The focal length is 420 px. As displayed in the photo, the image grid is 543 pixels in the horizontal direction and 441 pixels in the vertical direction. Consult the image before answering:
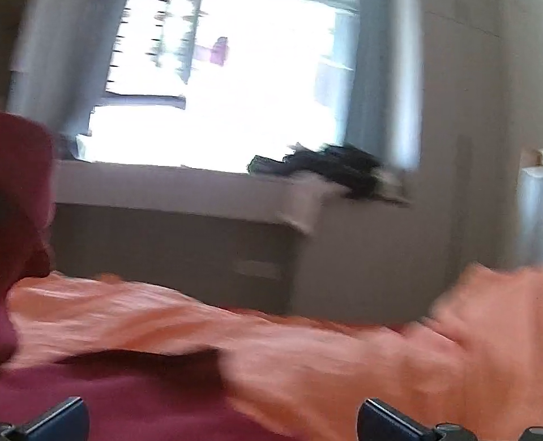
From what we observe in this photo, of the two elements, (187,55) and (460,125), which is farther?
(187,55)

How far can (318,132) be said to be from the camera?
9.212 ft

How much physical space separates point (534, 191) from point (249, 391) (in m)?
1.400

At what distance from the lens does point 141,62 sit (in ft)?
8.318

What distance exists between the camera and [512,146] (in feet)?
6.157

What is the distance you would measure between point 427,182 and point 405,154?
0.190 metres

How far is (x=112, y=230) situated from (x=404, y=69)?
1.841 metres

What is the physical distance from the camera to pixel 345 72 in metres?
2.414

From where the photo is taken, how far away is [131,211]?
91.19 inches

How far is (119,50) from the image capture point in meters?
2.295

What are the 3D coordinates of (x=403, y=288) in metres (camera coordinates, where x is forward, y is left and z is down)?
(1.865, -0.614, 0.293)

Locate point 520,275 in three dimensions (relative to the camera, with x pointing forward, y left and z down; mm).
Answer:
(725, -492, 84)

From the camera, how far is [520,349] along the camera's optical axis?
0.480m

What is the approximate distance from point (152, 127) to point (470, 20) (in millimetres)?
1985

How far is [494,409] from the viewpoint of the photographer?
359 mm

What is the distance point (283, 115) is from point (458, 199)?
1.359 meters

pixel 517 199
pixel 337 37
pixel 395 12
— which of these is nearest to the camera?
pixel 517 199

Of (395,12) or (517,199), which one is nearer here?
(517,199)

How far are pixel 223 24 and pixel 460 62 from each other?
168.7cm

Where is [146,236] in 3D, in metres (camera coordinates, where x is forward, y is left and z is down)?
(2.324, 0.702, 0.079)

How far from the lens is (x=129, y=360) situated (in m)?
0.308

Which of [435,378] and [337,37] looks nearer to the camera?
[435,378]

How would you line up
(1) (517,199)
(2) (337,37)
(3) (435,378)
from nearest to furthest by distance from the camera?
1. (3) (435,378)
2. (1) (517,199)
3. (2) (337,37)
